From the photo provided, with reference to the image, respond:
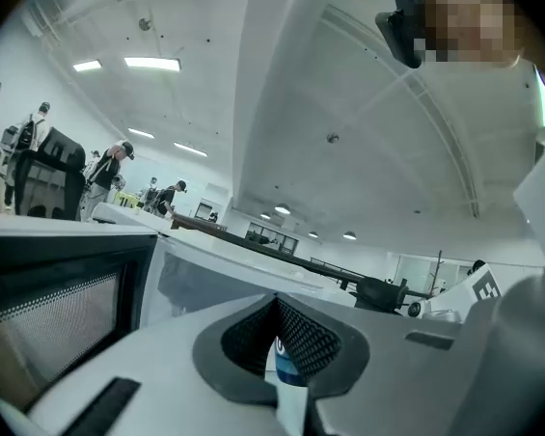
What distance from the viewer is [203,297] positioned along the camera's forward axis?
12.56 inches

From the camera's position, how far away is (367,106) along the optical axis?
5.747 ft

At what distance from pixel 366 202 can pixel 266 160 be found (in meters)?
3.387

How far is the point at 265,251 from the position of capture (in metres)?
1.063

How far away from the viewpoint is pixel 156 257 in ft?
0.723

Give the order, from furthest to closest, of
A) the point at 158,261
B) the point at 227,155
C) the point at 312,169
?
the point at 227,155 → the point at 312,169 → the point at 158,261

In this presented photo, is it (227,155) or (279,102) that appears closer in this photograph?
(279,102)

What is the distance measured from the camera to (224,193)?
17.618 feet

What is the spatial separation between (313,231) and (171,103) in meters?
7.061

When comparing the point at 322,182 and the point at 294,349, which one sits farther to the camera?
the point at 322,182

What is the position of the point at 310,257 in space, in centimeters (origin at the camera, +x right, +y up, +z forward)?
(184.3, -190.7, 686.9)

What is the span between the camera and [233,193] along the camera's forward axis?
4.696m

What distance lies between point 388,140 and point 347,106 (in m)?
1.007

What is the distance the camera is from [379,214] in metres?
4.481

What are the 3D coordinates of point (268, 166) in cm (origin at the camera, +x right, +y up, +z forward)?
(-11.8, 159.3, 438.0)

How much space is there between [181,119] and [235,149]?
329.2 cm

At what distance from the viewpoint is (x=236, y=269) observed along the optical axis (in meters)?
0.252

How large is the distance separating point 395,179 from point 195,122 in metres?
5.674

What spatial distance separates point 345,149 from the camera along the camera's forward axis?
2839 mm

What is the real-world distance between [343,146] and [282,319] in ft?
11.336

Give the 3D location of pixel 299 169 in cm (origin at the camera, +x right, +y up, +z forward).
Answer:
(77.2, 140.3, 406.4)

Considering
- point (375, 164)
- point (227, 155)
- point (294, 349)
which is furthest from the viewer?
point (227, 155)
